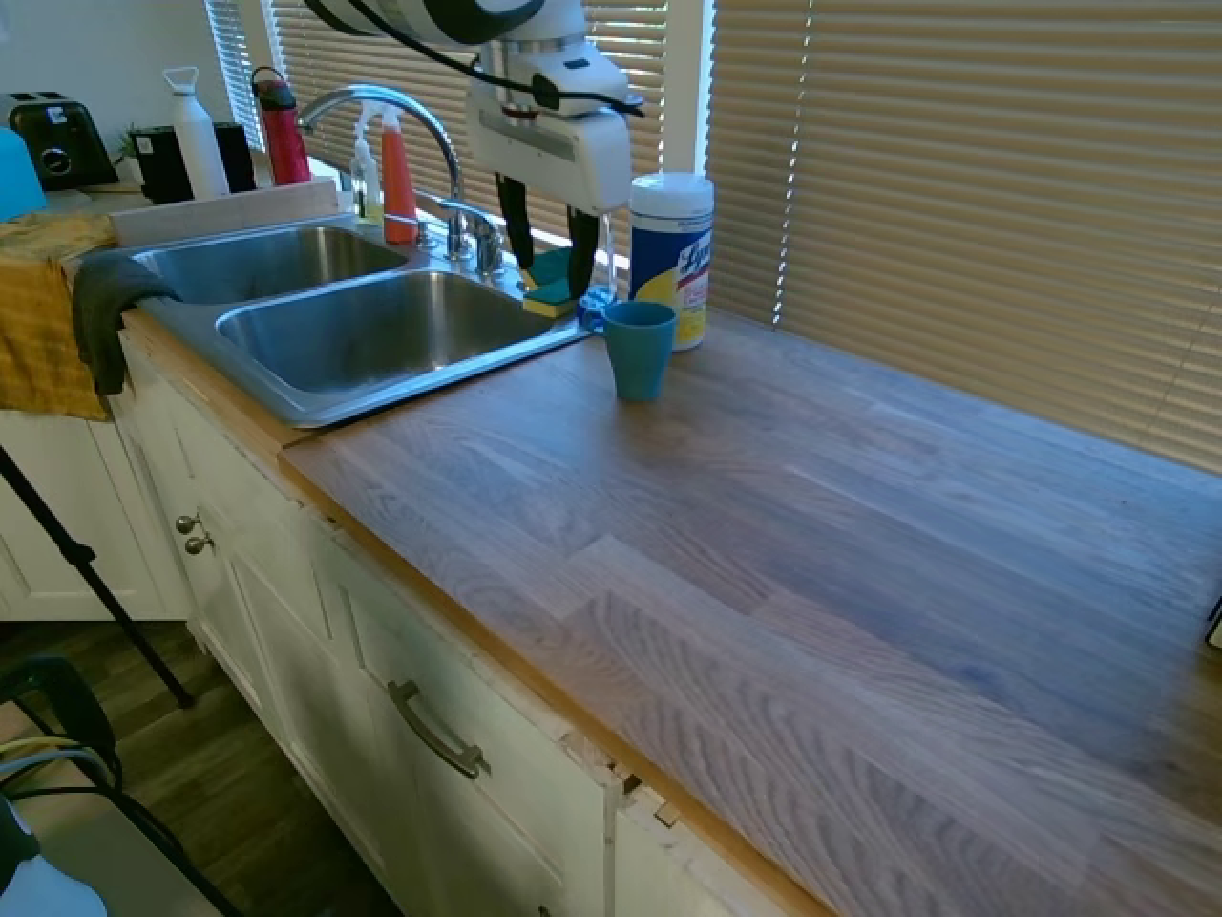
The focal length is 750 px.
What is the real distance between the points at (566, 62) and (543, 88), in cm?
2.9
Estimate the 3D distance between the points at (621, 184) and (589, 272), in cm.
10.5
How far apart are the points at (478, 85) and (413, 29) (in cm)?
15.5
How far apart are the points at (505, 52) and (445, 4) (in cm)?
9.8
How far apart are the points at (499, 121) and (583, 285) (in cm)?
15.9
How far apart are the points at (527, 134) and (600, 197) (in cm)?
10.1
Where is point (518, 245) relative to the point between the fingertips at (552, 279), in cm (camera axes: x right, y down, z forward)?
-3.4, -3.4, 0.2
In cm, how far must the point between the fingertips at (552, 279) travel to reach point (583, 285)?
5.1
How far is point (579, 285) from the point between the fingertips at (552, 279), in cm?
5.2
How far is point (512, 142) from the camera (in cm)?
65.9
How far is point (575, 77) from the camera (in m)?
0.564
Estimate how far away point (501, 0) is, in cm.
50.0
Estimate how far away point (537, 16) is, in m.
0.556
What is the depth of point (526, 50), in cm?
57.1
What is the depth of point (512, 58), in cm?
57.5
